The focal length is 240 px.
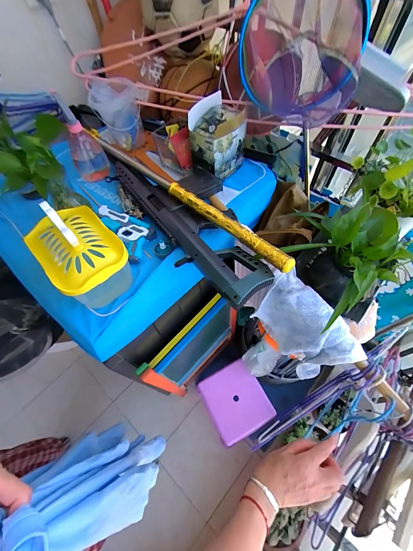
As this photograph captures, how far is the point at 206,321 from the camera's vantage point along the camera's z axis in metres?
0.669

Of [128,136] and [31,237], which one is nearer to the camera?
[31,237]

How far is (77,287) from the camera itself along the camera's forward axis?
36.2 centimetres

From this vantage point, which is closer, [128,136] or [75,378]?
[128,136]

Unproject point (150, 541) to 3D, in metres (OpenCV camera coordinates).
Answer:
(-0.210, 0.997, 0.897)

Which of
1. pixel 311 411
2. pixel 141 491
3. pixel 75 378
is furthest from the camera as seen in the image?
pixel 75 378

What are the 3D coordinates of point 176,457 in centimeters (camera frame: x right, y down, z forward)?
(-12.9, 78.8, 103.7)

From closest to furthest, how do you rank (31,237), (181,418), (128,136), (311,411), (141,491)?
(31,237) < (141,491) < (128,136) < (311,411) < (181,418)

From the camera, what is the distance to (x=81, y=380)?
4.048 feet

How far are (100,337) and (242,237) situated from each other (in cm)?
31.1

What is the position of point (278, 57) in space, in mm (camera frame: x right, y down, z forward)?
(158, -478, 524)

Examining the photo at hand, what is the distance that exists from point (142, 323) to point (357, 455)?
1.485ft

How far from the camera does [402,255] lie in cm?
38.7

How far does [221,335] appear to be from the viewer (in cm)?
96.5

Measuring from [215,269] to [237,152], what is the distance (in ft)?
1.153

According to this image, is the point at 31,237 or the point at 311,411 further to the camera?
the point at 311,411

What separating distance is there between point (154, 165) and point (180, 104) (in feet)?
0.695

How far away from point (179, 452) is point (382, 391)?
0.971m

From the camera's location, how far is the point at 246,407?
89.4cm

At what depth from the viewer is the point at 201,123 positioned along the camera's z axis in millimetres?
555

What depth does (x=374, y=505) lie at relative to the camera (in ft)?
1.242

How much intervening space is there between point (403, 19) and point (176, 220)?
2.078ft

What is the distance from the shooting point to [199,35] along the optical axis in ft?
2.001
